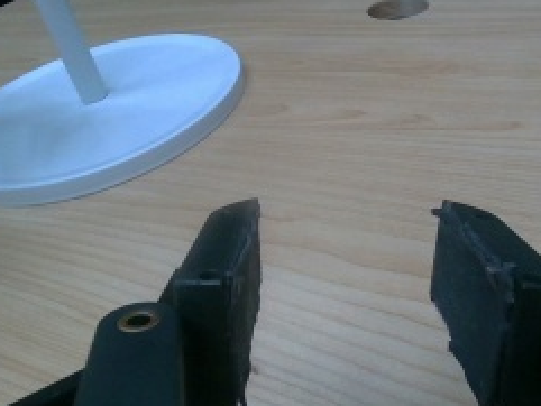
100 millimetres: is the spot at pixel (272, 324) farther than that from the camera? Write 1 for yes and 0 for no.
1

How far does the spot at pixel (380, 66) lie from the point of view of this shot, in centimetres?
33.0 centimetres

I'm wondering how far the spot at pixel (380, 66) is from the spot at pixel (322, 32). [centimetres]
8.6 centimetres

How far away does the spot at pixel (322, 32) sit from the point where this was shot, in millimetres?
396 millimetres

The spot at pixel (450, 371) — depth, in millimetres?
155 millimetres

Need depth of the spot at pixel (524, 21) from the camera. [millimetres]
340 millimetres

